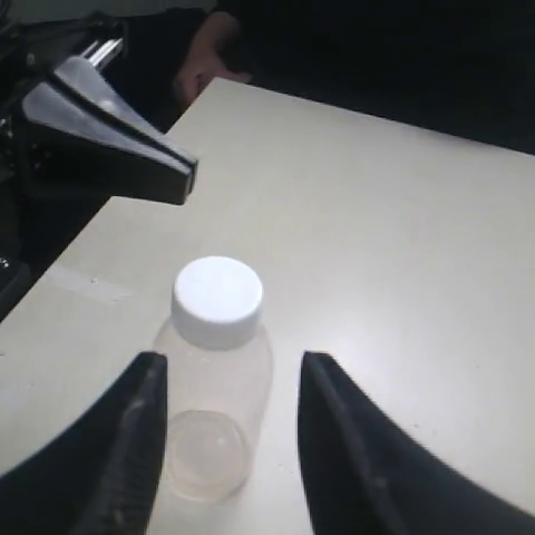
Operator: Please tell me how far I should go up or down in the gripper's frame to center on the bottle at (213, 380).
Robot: 2.6 inches down
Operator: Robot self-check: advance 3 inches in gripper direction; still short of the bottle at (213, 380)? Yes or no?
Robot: yes
